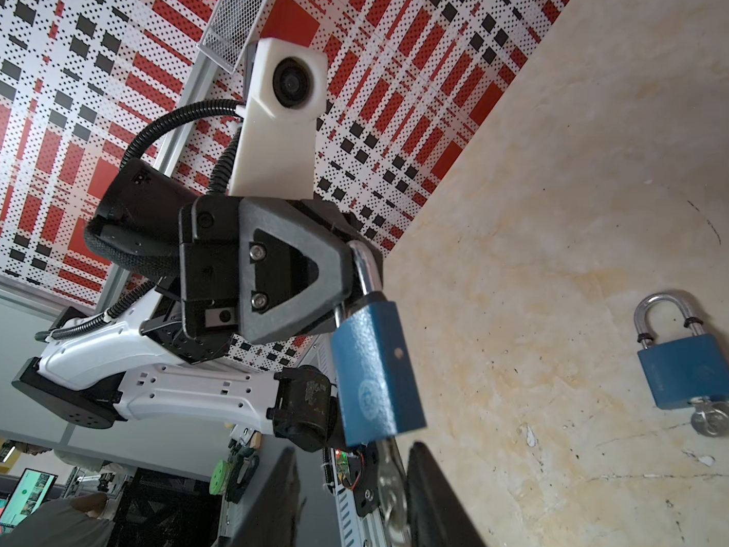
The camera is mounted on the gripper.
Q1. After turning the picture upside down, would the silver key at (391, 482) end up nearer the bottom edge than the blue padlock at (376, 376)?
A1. no

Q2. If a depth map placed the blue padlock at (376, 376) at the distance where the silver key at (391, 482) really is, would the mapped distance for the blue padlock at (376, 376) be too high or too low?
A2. too high

